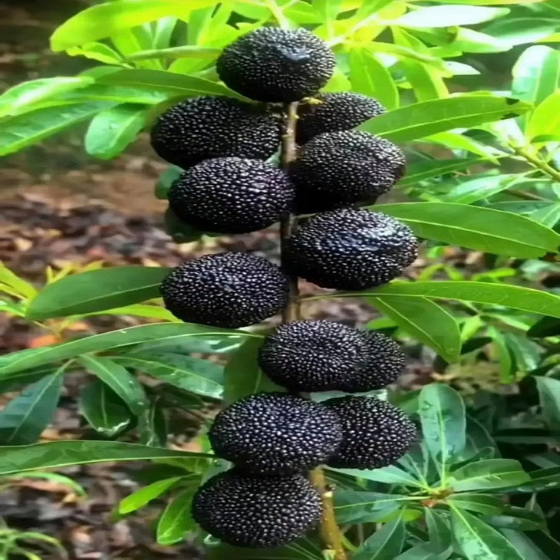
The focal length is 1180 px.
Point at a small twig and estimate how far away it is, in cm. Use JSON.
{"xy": [292, 314], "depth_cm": 30.9}
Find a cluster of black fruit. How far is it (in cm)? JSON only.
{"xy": [263, 284], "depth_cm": 29.0}
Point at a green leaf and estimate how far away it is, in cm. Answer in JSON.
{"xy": [443, 116], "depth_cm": 31.1}
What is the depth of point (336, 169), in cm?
29.0
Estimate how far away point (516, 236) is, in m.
0.306
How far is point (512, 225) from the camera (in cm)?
30.5
